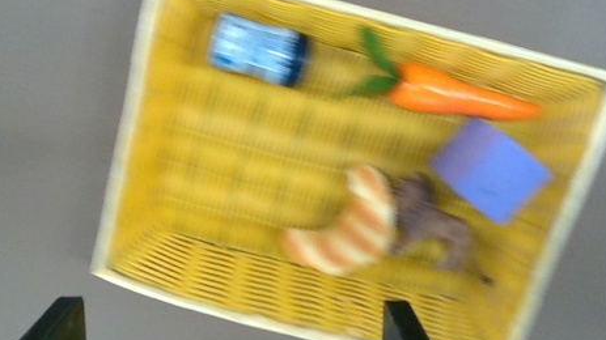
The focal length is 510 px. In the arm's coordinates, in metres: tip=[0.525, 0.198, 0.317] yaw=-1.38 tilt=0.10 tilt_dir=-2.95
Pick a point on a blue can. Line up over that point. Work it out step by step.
Blue can: pixel (259, 47)
Going straight down, the gripper lands at: (258, 118)
Offset right in the picture ≈ 0.004 m
Offset up in the picture ≈ 0.068 m
Picture right, in the arm's axes = (cos(yaw), sin(yaw)) = (cos(-1.38), sin(-1.38)) = (0.190, -0.982)
Picture up, in the arm's axes = (-sin(yaw), cos(yaw)) = (0.982, 0.190)
Move = offset right × picture right + offset up × picture up = 0.004 × (0.190, -0.982) + 0.068 × (0.982, 0.190) = (0.068, 0.009) m
New position = tip + move = (0.525, 0.198) + (0.068, 0.009) = (0.593, 0.207) m
Distance to move = √(0.068² + 0.009²) = 0.069 m
Lined up already (within 0.02 m)? 0.069 ≥ 0.02, so no
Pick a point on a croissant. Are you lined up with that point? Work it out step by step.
Croissant: pixel (347, 224)
Going straight down, the gripper lands at: (258, 118)
Offset right in the picture ≈ 0.082 m
Offset up in the picture ≈ -0.095 m
Picture right, in the arm's axes = (cos(yaw), sin(yaw)) = (cos(-1.38), sin(-1.38)) = (0.190, -0.982)
Picture up, in the arm's axes = (-sin(yaw), cos(yaw)) = (0.982, 0.190)
Move = offset right × picture right + offset up × picture up = 0.082 × (0.190, -0.982) + (-0.095) × (0.982, 0.190) = (-0.078, -0.099) m
New position = tip + move = (0.525, 0.198) + (-0.078, -0.099) = (0.447, 0.099) m
Distance to move = √((-0.078)² + (-0.099)²) = 0.126 m
Lined up (within 0.02 m)? 0.126 ≥ 0.02, so no
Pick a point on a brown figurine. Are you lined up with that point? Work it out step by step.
Brown figurine: pixel (433, 221)
Going straight down, the gripper lands at: (258, 118)
Offset right in the picture ≈ 0.162 m
Offset up in the picture ≈ -0.093 m
Picture right, in the arm's axes = (cos(yaw), sin(yaw)) = (cos(-1.38), sin(-1.38)) = (0.190, -0.982)
Picture up, in the arm's axes = (-sin(yaw), cos(yaw)) = (0.982, 0.190)
Move = offset right × picture right + offset up × picture up = 0.162 × (0.190, -0.982) + (-0.093) × (0.982, 0.190) = (-0.061, -0.177) m
New position = tip + move = (0.525, 0.198) + (-0.061, -0.177) = (0.464, 0.021) m
Distance to move = √((-0.061)² + (-0.177)²) = 0.187 m
Lined up (within 0.02 m)? 0.187 ≥ 0.02, so no
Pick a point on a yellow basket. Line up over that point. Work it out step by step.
Yellow basket: pixel (127, 152)
Going straight down, the gripper lands at: (258, 118)
Offset right in the picture ≈ -0.103 m
Offset up in the picture ≈ -0.013 m
Picture right, in the arm's axes = (cos(yaw), sin(yaw)) = (cos(-1.38), sin(-1.38)) = (0.190, -0.982)
Picture up, in the arm's axes = (-sin(yaw), cos(yaw)) = (0.982, 0.190)
Move = offset right × picture right + offset up × picture up = -0.103 × (0.190, -0.982) + (-0.013) × (0.982, 0.190) = (-0.032, 0.099) m
New position = tip + move = (0.525, 0.198) + (-0.032, 0.099) = (0.493, 0.297) m
Distance to move = √((-0.032)² + 0.099²) = 0.104 m
Lined up already (within 0.02 m)? 0.104 ≥ 0.02, so no
